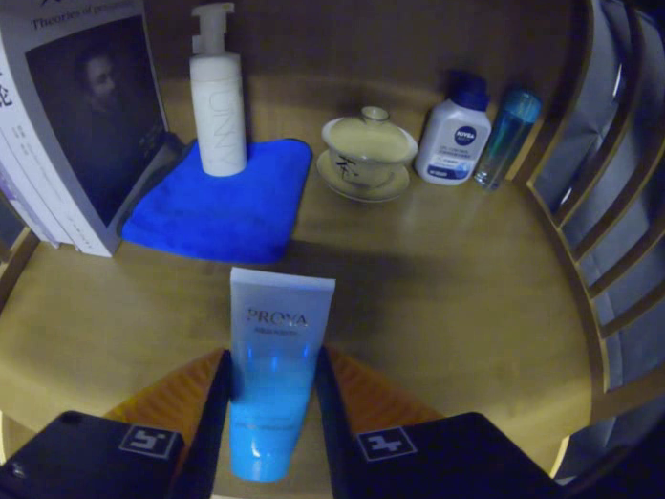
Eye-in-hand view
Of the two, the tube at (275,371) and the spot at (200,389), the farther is the tube at (275,371).
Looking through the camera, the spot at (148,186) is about 8.8 inches away.
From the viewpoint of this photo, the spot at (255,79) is 8.8 inches away.
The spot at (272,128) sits 10.6 inches from the camera.
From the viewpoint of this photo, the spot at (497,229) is 10.5 inches away.
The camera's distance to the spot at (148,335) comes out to 6.4 inches.
